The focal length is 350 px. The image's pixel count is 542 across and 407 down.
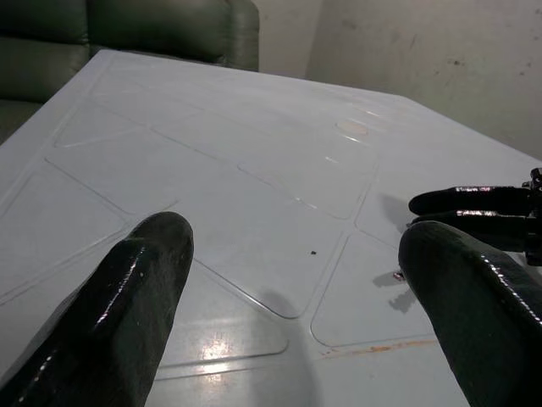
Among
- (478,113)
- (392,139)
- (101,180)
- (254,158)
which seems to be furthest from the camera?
(478,113)

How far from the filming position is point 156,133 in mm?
346

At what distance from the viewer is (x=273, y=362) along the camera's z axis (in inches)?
5.43

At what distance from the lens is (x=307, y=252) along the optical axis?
0.697 ft

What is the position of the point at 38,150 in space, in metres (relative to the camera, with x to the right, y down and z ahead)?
(-0.181, -0.039, 0.263)

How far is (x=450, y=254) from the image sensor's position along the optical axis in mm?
80

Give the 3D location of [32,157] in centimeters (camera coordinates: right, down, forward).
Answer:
(-17.9, -3.2, 25.3)

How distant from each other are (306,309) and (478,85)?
1081 mm

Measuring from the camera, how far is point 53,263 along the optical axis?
0.531 ft

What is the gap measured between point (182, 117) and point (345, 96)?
1.547 feet

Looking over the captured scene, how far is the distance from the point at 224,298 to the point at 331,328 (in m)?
0.052

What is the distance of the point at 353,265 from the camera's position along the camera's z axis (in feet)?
0.684

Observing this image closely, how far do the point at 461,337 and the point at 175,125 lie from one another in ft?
1.163

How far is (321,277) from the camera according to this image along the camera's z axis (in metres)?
0.192

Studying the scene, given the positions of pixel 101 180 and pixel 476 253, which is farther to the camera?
pixel 101 180

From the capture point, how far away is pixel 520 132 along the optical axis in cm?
88.8

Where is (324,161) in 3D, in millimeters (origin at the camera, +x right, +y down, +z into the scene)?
(54, -42, 368)

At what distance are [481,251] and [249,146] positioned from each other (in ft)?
1.000

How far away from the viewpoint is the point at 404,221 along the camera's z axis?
27.6 centimetres

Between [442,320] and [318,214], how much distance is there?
7.00 inches

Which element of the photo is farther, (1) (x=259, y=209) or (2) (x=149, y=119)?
(2) (x=149, y=119)

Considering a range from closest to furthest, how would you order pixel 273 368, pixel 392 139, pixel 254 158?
pixel 273 368 < pixel 254 158 < pixel 392 139

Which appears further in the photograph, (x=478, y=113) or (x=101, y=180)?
(x=478, y=113)
